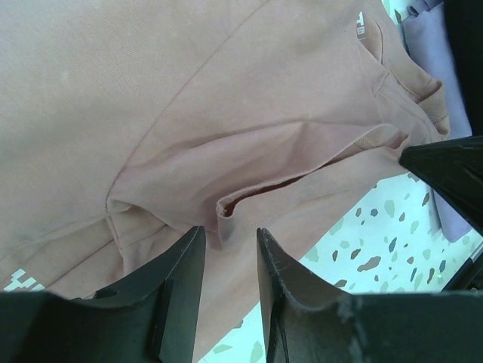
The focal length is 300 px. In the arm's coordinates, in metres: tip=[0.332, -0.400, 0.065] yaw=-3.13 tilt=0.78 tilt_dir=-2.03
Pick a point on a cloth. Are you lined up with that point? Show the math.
Cloth: pixel (158, 119)
Spot straight below the gripper: (219, 224)
Gap right in the picture ≈ -0.027 m
Gap up in the picture ≈ 0.056 m
Picture right, in the arm's axes = (cos(yaw), sin(yaw)) = (cos(-3.13), sin(-3.13)) = (-1.000, -0.012)
Picture up, in the arm's axes = (-sin(yaw), cos(yaw)) = (0.012, -1.000)
Move = gap right × picture right + gap up × picture up = -0.027 × (-1.000, -0.012) + 0.056 × (0.012, -1.000) = (0.028, -0.056) m
Goal = tip + move = (0.332, -0.400) + (0.028, -0.056) = (0.360, -0.456) m
Length of the move = √(0.028² + (-0.056)²) = 0.063 m
Lined up (within 0.02 m)? 0.063 ≥ 0.02, so no
